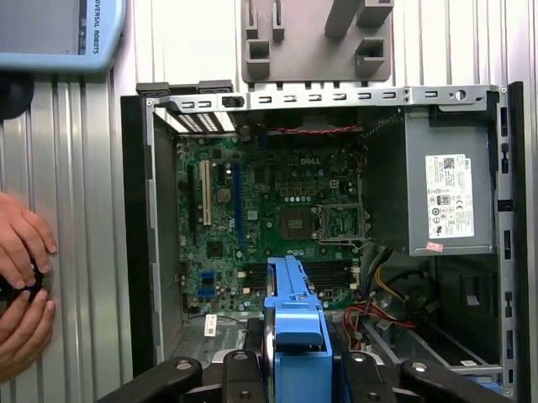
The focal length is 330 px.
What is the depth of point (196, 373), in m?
0.101
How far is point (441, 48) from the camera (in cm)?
46.4
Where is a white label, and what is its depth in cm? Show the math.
Pixel: (449, 180)
Endpoints: (447, 155), (451, 237)
Apparent size = sqrt((451 - 447)^2 + (237 - 155)^2) = 82 px
True size ≈ 7.6 cm
Distance from the camera = focal length * true size / apparent size = 330 * 7.6 / 82 = 30.6 cm
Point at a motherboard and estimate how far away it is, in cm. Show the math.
Pixel: (264, 197)
Endpoints: (179, 225), (364, 220)
Apparent size = sqrt((364 - 179)^2 + (225 - 220)^2) = 185 px
True size ≈ 24.5 cm
Distance from the camera = focal length * true size / apparent size = 330 * 24.5 / 185 = 43.7 cm
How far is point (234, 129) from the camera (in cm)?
43.4
